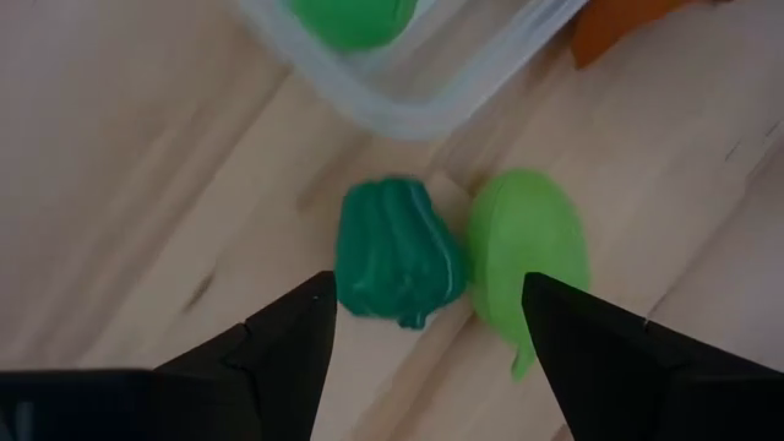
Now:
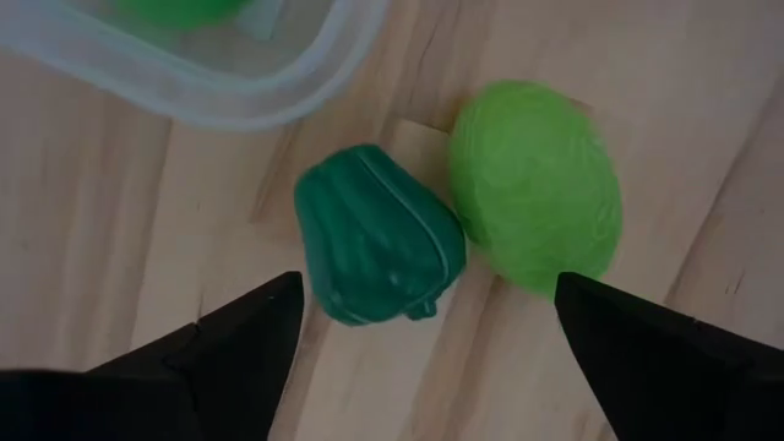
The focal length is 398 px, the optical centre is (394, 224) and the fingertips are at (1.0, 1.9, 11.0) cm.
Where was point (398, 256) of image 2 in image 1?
[418, 268]
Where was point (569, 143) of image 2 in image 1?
[564, 227]
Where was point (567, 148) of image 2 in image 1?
[562, 230]
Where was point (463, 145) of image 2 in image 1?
[488, 203]
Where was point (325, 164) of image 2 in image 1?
[382, 183]
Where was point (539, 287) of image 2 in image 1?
[507, 332]
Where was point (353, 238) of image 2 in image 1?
[388, 243]
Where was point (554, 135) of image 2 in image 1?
[555, 218]
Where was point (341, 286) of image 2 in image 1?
[366, 278]
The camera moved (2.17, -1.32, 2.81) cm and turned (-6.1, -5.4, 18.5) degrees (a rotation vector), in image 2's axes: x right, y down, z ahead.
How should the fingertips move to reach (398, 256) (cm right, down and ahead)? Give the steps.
Same point in image 1: (418, 268)
Lens distortion: small
With the camera's turn undone = (418, 268) rotated by (6.1, 5.4, -18.5) degrees = (461, 210)
Disparity in x = 461 - 398 = 63 px
Pixels from centre = 461 - 394 = 67 px
Depth = (focal length * move right - pixels from centre * move ahead) / disparity = (398 * 2.17 - 67 * 2.81) / 63 = (863.66 - 188.27) / 63 = 675.39 / 63 = 10.7 cm
Right of the camera = (x - centre x) * depth / focal length = (398 - 394) * 10.7 / 398 = 0.1 cm
Down from the camera = (y - centre y) * depth / focal length = (256 - 224) * 10.7 / 398 = 0.9 cm
From the fingertips = (right, down, depth) - fingertips = (0.1, 0.9, 10.7) - (1.0, 1.9, 11.0) = (-0.9, -1.0, -0.3) cm
Would closing now pinch that exact spot? maybe
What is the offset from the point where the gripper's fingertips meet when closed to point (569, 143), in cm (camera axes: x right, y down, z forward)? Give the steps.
Same point in image 1: (564, 227)
Lens distortion: small
With the camera's turn undone = (564, 227) rotated by (6.1, 5.4, -18.5) degrees = (597, 121)
Disparity in x = 597 - 569 = 28 px
Pixels from centre = 597 - 394 = 203 px
Depth = (focal length * move right - pixels from centre * move ahead) / disparity = (398 * 2.17 - 203 * 2.81) / 28 = (863.66 - 570.43) / 28 = 293.23 / 28 = 10.5 cm
Right of the camera = (x - centre x) * depth / focal length = (569 - 394) * 10.5 / 398 = 4.6 cm
Down from the camera = (y - centre y) * depth / focal length = (143 - 224) * 10.5 / 398 = -2.1 cm
From the fingertips = (right, down, depth) - fingertips = (4.6, -2.1, 10.5) - (1.0, 1.9, 11.0) = (3.6, -4.0, -0.5) cm
Would closing now pinch that exact spot? no
